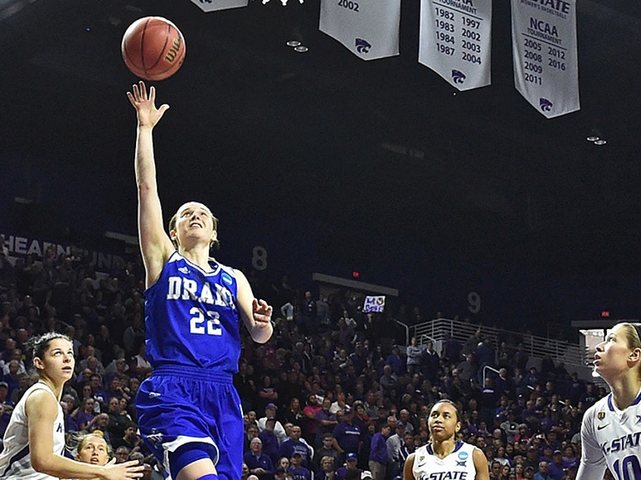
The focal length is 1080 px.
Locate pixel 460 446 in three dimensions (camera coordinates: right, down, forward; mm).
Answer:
(1126, 1667, 8659)

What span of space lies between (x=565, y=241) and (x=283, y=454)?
1560 cm

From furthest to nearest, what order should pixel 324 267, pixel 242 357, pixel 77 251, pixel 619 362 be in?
pixel 324 267, pixel 77 251, pixel 242 357, pixel 619 362

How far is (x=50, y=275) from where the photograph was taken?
17.1 meters

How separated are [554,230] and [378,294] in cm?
469

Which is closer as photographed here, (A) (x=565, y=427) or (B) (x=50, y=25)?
(B) (x=50, y=25)

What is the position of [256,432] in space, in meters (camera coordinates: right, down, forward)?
(-0.82, 2.45, 13.69)

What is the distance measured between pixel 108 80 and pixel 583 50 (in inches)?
330

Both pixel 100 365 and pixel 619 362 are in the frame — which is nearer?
pixel 619 362

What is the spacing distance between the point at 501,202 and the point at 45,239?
11037 millimetres

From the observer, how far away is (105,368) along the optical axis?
15.2m

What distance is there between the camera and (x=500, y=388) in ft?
67.7

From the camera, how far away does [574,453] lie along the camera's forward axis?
56.2ft

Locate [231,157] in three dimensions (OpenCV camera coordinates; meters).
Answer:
(-1.87, -1.73, 22.47)

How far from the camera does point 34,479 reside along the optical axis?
16.7 ft

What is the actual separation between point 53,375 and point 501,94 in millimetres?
16538

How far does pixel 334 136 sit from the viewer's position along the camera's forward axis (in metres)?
21.7

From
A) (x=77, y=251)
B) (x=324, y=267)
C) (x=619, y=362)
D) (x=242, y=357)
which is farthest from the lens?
(x=324, y=267)

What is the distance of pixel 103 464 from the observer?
629 cm

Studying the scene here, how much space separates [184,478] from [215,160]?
18204 mm

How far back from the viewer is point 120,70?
19.1 m

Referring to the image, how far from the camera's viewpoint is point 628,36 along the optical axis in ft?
59.7

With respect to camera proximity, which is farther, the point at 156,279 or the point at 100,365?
the point at 100,365
